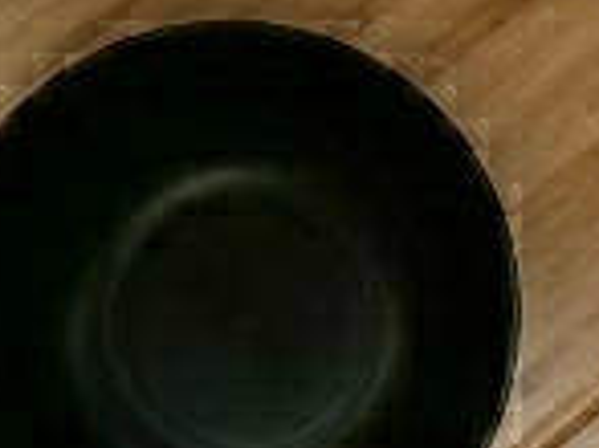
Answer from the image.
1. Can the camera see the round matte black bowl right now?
Yes.
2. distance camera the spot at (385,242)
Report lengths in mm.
412 millimetres.
